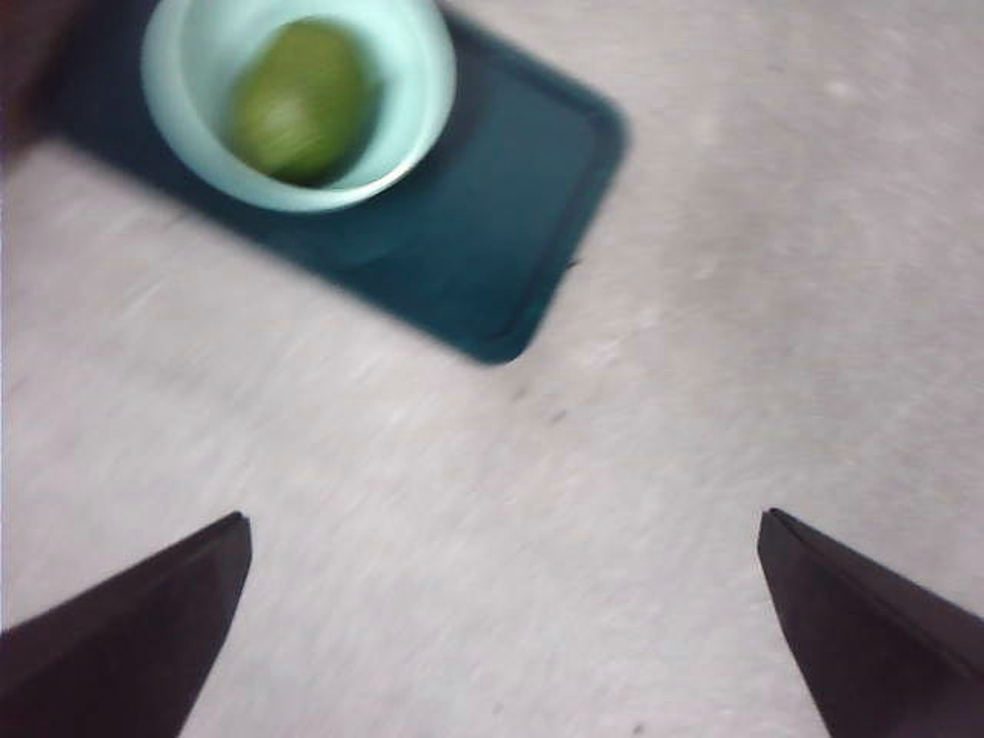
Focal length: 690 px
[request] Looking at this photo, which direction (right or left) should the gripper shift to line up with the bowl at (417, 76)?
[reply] Left.
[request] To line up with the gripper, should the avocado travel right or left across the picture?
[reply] Right.
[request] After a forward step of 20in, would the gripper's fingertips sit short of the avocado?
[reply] Nope.
